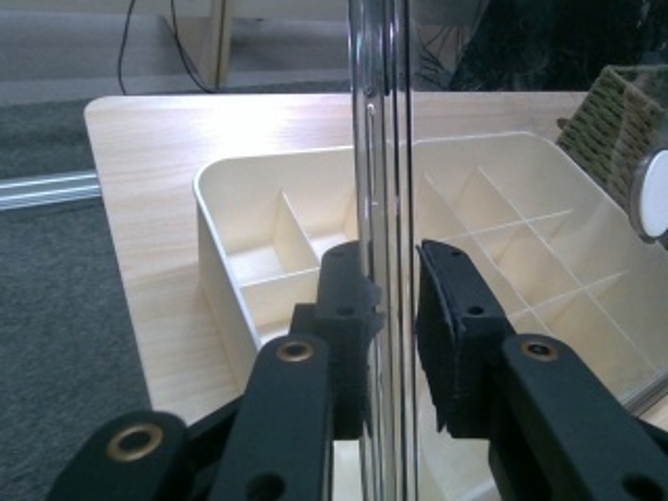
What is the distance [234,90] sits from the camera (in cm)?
152.5

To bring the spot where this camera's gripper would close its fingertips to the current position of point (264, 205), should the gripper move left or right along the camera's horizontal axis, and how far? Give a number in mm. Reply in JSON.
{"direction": "left", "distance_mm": 57}

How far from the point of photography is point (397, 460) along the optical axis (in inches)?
3.35

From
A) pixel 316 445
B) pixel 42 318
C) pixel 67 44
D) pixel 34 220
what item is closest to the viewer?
pixel 316 445

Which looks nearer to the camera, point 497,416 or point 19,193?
point 497,416

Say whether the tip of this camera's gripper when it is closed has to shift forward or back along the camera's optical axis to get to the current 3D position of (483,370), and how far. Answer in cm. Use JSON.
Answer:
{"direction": "back", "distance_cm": 3.7}

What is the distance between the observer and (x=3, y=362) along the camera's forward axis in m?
0.83

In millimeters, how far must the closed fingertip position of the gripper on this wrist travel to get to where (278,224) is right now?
192

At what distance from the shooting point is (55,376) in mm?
838

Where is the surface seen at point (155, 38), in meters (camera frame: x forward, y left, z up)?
(1.568, 0.611, 0.728)

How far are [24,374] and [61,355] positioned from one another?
63 millimetres

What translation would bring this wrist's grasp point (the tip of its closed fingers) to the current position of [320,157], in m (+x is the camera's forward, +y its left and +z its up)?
(0.166, 0.022, 0.065)

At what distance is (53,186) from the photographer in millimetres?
1080

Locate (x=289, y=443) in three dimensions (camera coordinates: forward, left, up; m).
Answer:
(0.054, 0.005, -0.023)

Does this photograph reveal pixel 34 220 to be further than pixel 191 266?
Yes

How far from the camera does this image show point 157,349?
0.826 ft

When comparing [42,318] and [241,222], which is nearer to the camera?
[241,222]

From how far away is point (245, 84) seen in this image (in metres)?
1.56

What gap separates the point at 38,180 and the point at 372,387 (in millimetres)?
1228

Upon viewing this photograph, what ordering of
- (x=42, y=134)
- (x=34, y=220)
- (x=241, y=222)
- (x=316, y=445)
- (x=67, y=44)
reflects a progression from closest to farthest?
1. (x=316, y=445)
2. (x=241, y=222)
3. (x=34, y=220)
4. (x=42, y=134)
5. (x=67, y=44)

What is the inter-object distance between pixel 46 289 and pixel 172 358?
85.0 centimetres

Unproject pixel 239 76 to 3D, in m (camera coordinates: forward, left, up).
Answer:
(1.575, 0.327, 0.603)

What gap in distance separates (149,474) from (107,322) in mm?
985

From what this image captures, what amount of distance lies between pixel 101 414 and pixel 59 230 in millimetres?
447

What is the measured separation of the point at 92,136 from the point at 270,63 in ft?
4.77

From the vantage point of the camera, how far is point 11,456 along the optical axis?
0.75m

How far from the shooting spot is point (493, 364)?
0.07m
